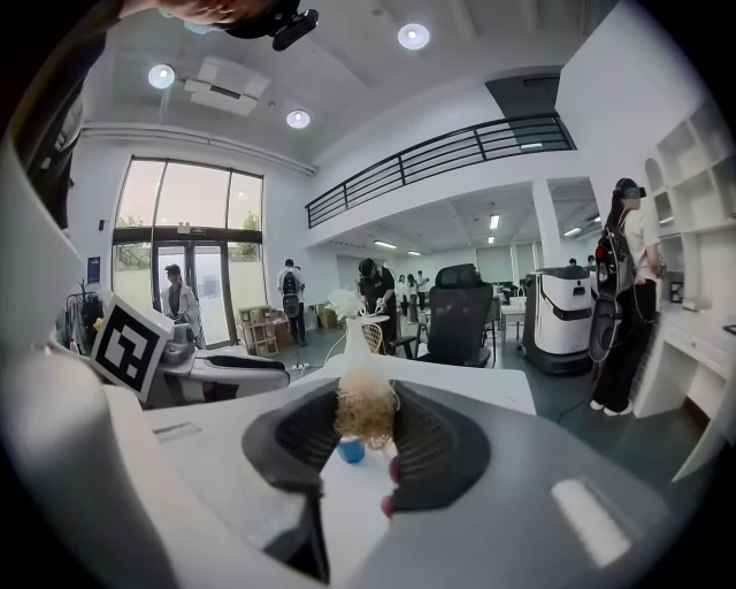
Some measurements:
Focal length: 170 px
Tell me how far into the scene the spot at [374, 277] sits, measured from the camera.
[A] 2.16 meters [B] 1.54 meters [C] 3.03 meters
A
does the spot at [217, 339] sit further than 2 meters away from the lens
[A] No [B] Yes
B
how far is the spot at [329, 316] from the spot at [217, 339] in real life
[A] 0.34 meters [B] 1.40 meters [C] 0.69 meters [D] 2.85 meters
D
What is the distance between the camera and the spot at [257, 290]?
[A] 2.70 meters [B] 3.85 meters
B
How far is the spot at [240, 266] from me, looking through this camera?
[A] 5.81 meters [B] 3.57 meters
B
